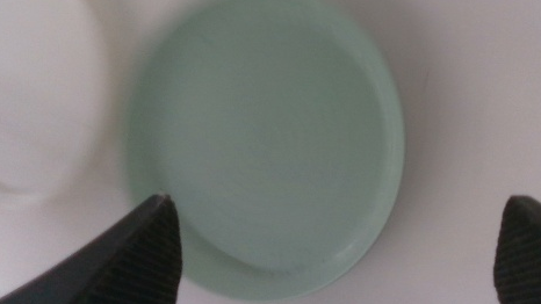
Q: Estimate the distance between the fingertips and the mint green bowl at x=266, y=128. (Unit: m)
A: 0.208 m
